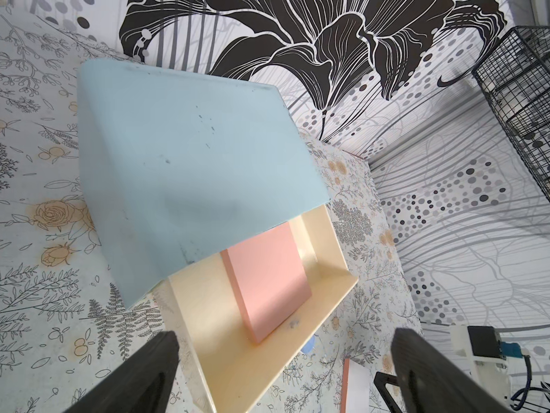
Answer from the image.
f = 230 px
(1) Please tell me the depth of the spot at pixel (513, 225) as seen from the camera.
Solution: Somewhere near 50.1 centimetres.
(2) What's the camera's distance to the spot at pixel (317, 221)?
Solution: Close to 25.6 centimetres.
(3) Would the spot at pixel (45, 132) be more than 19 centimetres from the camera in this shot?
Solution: Yes
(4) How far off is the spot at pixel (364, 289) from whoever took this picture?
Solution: Roughly 47.9 centimetres from the viewpoint.
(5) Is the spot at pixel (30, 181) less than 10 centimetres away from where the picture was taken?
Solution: No
